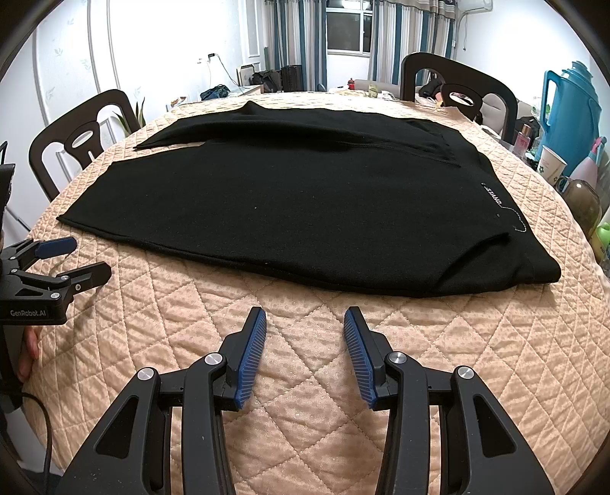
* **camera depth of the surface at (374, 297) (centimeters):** 13.4
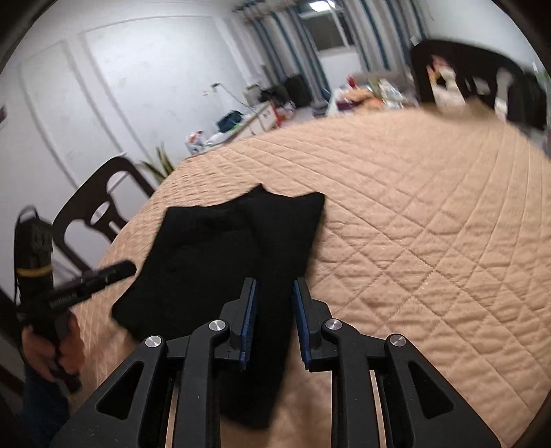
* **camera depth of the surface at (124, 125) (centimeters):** 117.4
